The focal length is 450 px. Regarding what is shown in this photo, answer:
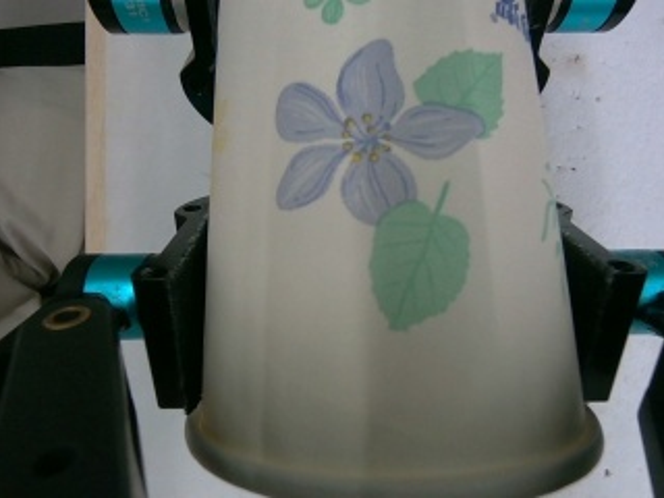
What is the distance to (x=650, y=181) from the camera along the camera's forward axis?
19.0 cm

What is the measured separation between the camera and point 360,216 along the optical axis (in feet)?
0.178

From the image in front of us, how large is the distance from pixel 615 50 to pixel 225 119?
0.672 ft

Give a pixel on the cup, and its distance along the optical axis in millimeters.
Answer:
[380,258], 54 millimeters

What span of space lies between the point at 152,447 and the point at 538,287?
173mm

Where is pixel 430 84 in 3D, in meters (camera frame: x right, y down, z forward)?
(0.012, -0.020, 0.055)

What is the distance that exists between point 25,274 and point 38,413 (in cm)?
39.9

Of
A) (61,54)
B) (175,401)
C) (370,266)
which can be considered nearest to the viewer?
(370,266)

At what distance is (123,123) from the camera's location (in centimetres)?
19.8

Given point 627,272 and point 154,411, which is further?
point 154,411

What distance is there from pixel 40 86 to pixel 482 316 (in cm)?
40.7

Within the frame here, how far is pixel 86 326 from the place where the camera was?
6.2 cm

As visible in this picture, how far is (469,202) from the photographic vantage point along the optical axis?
0.055 meters

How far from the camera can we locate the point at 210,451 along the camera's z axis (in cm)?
6.3

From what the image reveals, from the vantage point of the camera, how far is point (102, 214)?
0.193 metres

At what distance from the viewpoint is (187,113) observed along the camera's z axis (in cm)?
19.8

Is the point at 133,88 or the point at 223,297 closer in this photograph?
the point at 223,297

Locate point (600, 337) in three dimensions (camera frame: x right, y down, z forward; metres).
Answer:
(0.043, 0.014, 0.072)
